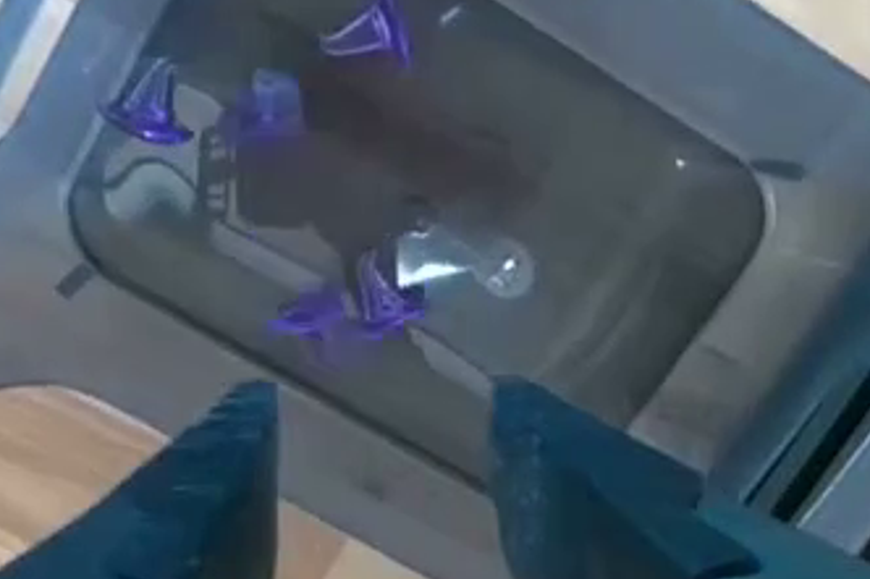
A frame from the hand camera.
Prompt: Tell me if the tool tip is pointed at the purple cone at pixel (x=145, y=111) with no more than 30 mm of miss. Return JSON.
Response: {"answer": false}

